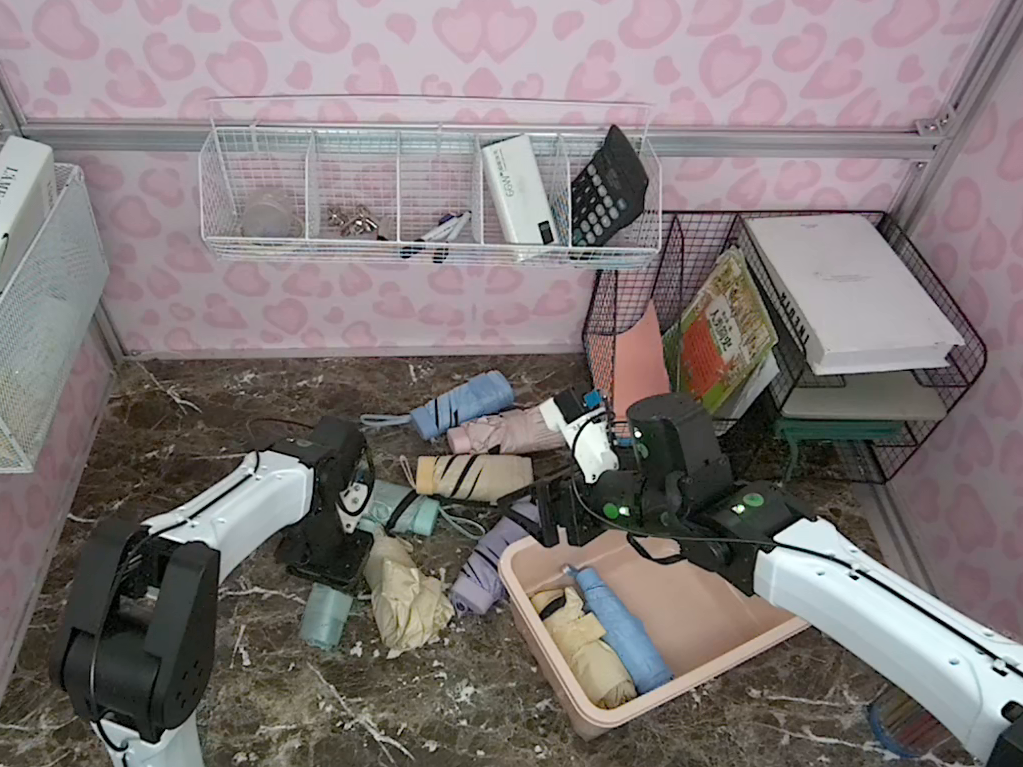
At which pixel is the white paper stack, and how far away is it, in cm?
(855, 304), 95.0 cm
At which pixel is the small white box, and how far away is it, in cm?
(517, 177), 92.9 cm
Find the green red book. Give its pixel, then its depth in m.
(726, 333), 1.031 m
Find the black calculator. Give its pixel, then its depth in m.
(606, 194), 0.935 m
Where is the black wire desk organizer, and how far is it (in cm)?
(840, 329), 91.5 cm
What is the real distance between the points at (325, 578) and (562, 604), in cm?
27.9
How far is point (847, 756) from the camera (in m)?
0.832
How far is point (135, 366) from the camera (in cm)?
123.3
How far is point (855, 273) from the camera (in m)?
0.981
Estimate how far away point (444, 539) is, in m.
1.011
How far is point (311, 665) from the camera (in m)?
0.905
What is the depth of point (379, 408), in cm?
116.2
